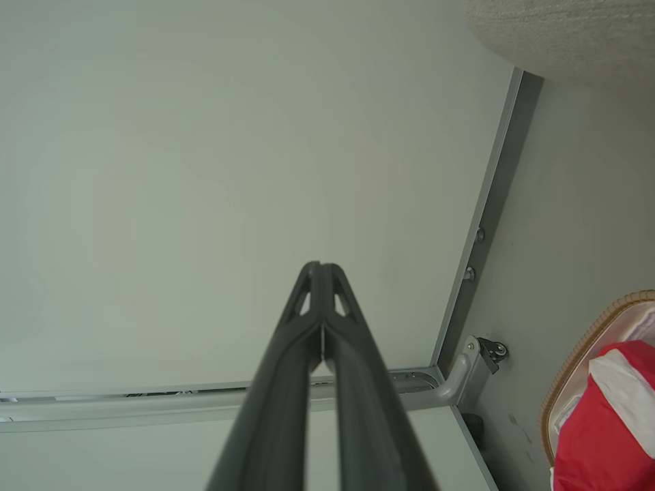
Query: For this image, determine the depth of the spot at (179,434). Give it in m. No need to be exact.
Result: 0.69 m
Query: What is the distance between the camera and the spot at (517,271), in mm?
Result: 702 mm
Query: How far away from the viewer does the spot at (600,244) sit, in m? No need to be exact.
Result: 0.52 m
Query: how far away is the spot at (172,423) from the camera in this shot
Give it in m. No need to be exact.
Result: 0.71 m
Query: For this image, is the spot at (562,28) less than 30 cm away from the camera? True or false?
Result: True
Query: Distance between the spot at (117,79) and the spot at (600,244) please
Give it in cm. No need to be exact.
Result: 80 cm
